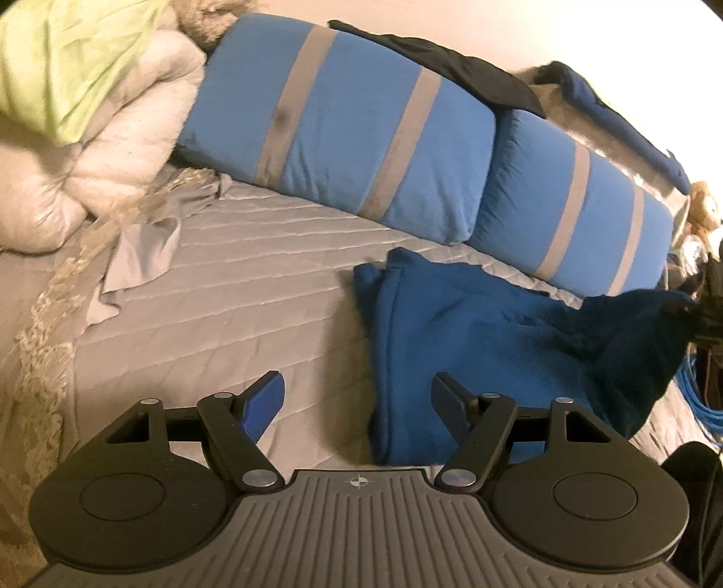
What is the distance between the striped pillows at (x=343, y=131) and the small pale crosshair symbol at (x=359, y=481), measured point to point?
That's roughly 49.5 centimetres.

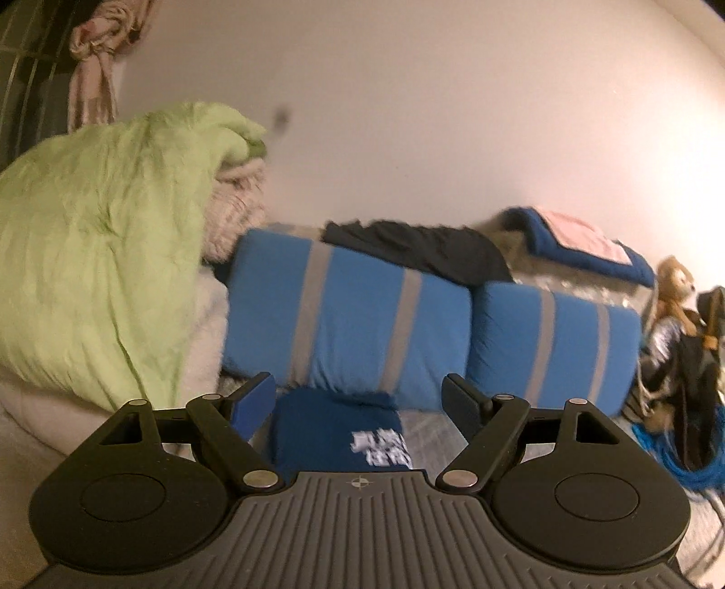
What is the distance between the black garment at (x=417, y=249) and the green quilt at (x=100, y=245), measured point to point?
That's roughly 58.8 centimetres.

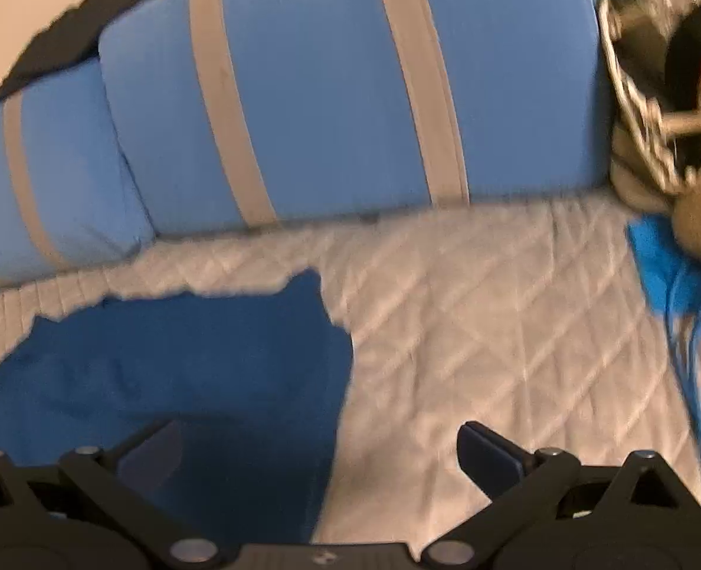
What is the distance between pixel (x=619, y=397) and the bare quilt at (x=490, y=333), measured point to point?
That's roughly 11.9 centimetres.

